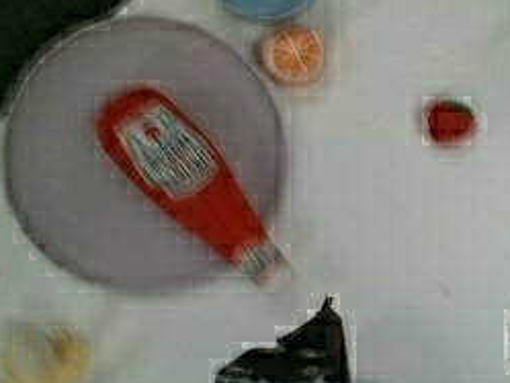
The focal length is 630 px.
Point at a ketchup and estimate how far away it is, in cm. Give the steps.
Pixel: (156, 144)
Endpoints: (112, 101), (279, 267)
Size in pixels = sqrt((279 - 112)**2 + (267 - 101)**2) = 235 px
Real size ~ 20.4 cm
Distance = focal length * real size / size in pixels = 630 * 20.4 / 235 = 54.7 cm
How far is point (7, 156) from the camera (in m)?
0.548
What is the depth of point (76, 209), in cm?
55.6
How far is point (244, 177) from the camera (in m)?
0.566
